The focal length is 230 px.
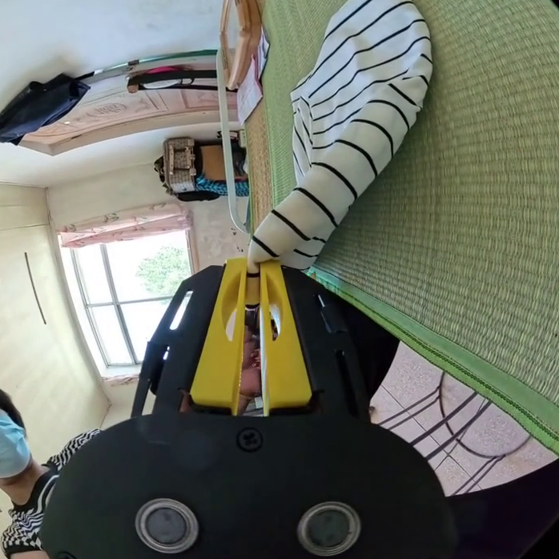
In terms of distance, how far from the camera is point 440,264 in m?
0.17

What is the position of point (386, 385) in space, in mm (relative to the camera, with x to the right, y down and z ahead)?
(576, 561, 1072)

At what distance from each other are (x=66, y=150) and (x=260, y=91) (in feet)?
6.65

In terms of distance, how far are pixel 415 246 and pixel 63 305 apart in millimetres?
3968

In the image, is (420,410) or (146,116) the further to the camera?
(146,116)

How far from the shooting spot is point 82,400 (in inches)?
93.86

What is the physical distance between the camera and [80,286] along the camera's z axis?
2571 mm

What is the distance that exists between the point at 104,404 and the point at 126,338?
1498 millimetres

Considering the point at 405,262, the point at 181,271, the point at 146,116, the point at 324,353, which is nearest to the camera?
the point at 324,353

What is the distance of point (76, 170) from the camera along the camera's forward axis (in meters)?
1.74

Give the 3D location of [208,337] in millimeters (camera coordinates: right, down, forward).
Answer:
(-25, 21, 76)

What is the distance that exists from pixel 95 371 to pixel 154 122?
12.860ft

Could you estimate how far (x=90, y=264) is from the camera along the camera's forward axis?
252.5 centimetres

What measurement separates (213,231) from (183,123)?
56.97 inches

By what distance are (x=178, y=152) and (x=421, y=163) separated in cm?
222.0

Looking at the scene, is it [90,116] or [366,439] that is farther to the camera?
[90,116]

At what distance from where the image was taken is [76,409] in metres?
2.16

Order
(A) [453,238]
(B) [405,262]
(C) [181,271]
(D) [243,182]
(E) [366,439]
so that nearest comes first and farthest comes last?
(E) [366,439] → (A) [453,238] → (B) [405,262] → (D) [243,182] → (C) [181,271]

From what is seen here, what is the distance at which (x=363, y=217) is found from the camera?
251 millimetres

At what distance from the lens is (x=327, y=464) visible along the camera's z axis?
0.04m

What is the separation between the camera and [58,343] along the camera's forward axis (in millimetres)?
2135

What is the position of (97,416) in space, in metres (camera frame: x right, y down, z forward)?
(-2.994, 2.402, 2.639)

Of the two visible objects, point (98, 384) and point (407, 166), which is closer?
point (407, 166)
